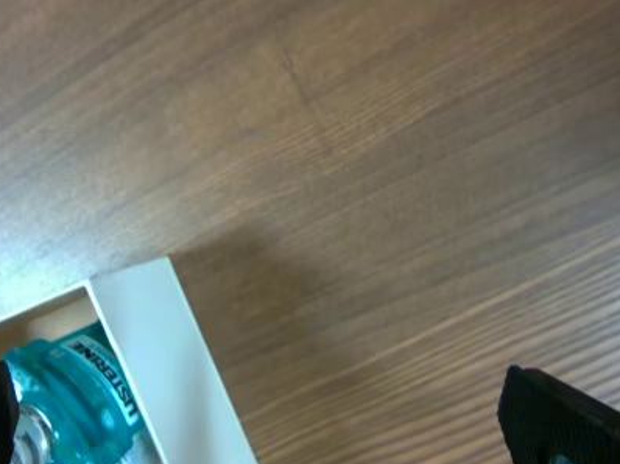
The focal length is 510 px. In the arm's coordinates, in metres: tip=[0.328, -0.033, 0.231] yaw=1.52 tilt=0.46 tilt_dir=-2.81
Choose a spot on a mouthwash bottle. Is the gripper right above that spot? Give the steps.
Mouthwash bottle: pixel (80, 428)
Going straight down, the gripper lands at: (340, 255)
Offset right in the image ≈ -0.113 m
Offset up in the image ≈ -0.071 m
Image right, in the arm's axes = (cos(yaw), sin(yaw)) = (cos(1.52), sin(1.52)) = (0.051, 0.999)
Image up, in the arm's axes = (-sin(yaw), cos(yaw)) = (-0.999, 0.051)
Move = offset right × image right + offset up × image up = -0.113 × (0.051, 0.999) + (-0.071) × (-0.999, 0.051) = (0.065, -0.117) m
Goal = tip + move = (0.328, -0.033) + (0.065, -0.117) = (0.393, -0.150) m
Length of the move = √(0.065² + (-0.117)²) = 0.134 m
Lined up (within 0.02 m)? 0.134 ≥ 0.02, so no
